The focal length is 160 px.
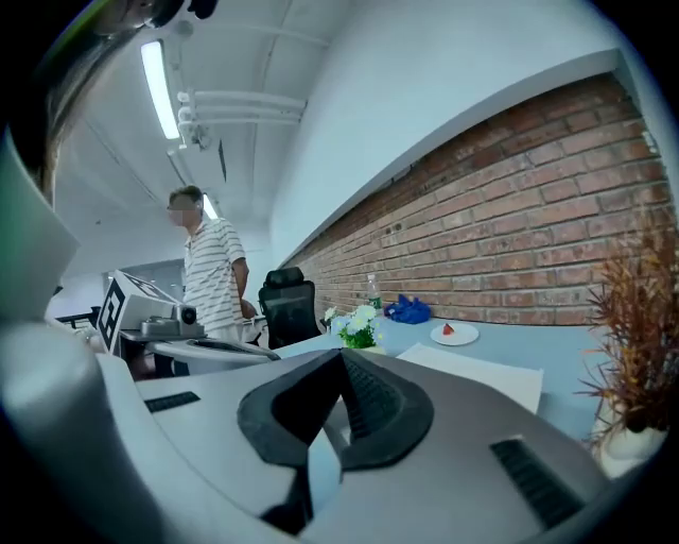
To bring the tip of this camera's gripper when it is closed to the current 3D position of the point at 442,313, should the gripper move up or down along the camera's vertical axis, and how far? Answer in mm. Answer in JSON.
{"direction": "down", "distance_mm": 128}

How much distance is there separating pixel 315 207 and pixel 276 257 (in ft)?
8.289

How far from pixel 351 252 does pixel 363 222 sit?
0.805ft

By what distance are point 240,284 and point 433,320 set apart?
98.7 centimetres

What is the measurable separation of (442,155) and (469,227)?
1.000ft

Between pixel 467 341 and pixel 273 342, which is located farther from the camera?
pixel 273 342

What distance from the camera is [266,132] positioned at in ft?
5.708

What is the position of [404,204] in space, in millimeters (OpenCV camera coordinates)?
(303, -316, 701)

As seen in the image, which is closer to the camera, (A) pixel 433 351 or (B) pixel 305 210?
(A) pixel 433 351

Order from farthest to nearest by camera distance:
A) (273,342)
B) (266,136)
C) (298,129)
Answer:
(266,136)
(298,129)
(273,342)

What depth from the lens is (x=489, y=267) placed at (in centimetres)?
42.7

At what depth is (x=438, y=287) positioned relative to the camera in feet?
2.003

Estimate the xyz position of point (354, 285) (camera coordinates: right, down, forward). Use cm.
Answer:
(10.4, 10.4, 117.3)

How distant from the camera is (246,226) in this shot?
4.169m

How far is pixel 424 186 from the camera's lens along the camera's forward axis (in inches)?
23.34

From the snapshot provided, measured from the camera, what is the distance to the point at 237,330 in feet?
2.350

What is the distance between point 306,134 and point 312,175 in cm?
55.3

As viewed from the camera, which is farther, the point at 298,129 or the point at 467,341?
the point at 298,129

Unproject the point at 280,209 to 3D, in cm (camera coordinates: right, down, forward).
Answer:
(-105.4, -107.5, 262.1)

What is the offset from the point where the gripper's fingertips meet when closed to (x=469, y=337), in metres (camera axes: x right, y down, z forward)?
(0.394, 0.146, 0.281)

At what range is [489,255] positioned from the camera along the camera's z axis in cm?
42.3

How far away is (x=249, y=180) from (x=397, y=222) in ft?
10.813

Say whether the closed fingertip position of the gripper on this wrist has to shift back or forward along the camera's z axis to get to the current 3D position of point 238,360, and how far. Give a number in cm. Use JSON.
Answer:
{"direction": "back", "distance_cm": 2.0}

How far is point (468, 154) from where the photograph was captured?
406 mm

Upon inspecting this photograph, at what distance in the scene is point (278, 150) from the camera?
7.040 feet

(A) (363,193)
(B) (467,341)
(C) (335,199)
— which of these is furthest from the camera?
(C) (335,199)

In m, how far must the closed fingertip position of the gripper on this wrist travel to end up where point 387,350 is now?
0.444
